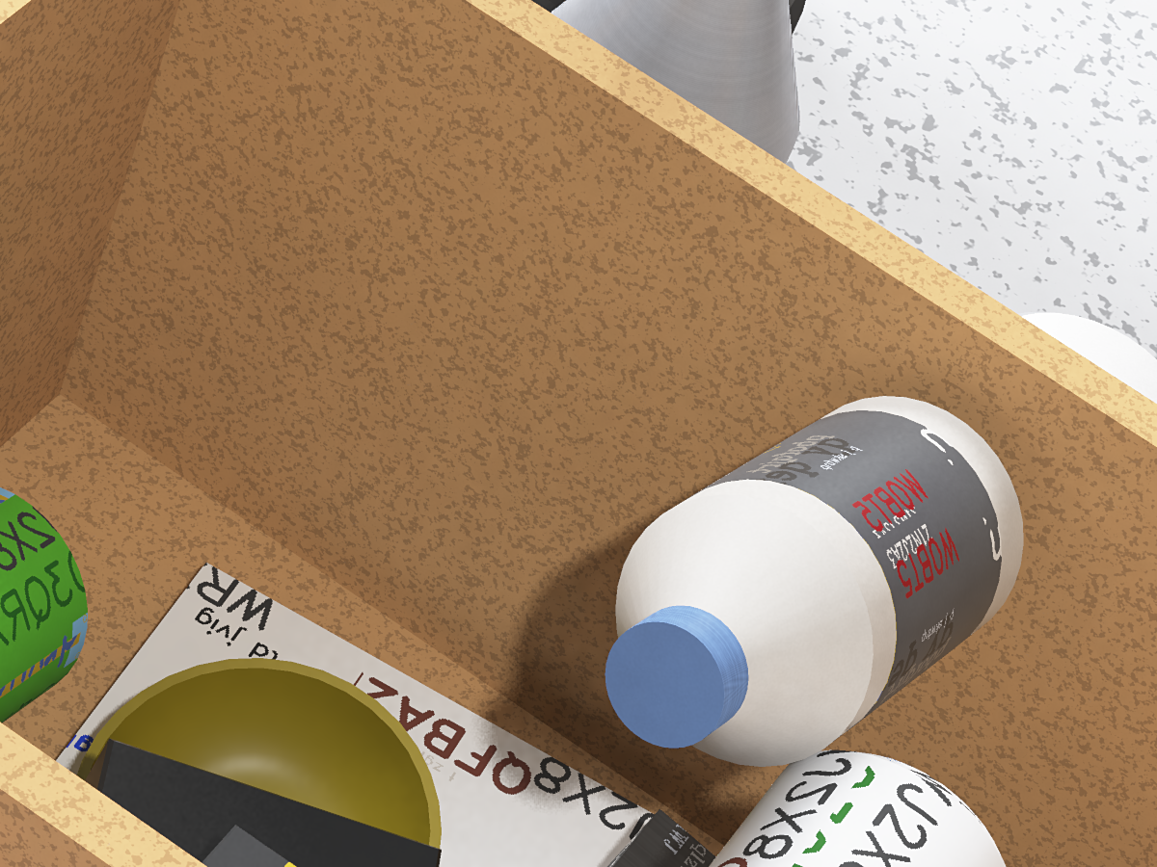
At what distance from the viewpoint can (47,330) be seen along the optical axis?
3.871 ft

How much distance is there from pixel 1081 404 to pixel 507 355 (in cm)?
17.2

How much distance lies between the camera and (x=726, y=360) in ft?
3.554

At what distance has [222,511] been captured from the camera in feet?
3.984

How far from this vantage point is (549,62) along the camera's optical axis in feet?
3.471

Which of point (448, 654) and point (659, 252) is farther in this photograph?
point (448, 654)

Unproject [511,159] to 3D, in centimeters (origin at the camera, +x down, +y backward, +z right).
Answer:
(-7.2, -108.3, -1.8)

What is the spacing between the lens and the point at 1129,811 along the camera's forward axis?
3.603ft

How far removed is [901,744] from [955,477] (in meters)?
0.137

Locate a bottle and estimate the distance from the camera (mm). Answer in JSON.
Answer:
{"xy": [813, 583], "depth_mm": 949}

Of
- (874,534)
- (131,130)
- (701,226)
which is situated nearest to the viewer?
(874,534)

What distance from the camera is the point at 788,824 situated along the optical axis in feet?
3.120

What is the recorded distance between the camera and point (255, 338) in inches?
46.06

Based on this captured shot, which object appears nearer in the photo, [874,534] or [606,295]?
[874,534]

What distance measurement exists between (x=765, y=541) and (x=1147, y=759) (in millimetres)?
181

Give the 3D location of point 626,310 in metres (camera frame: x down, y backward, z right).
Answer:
(-0.032, -1.092, 0.013)

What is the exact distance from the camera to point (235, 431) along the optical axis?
1195 mm

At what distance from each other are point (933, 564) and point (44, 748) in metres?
0.282
